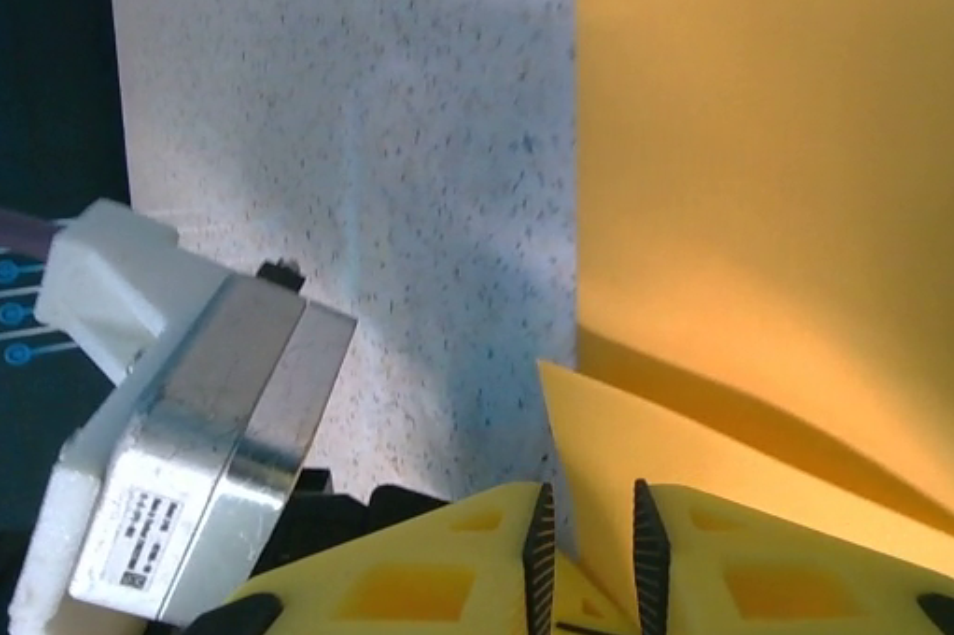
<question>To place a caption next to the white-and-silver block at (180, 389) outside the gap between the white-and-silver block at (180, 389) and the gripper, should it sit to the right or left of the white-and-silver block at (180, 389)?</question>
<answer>Left</answer>
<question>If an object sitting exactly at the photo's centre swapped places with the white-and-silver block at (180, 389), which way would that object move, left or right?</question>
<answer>Left</answer>
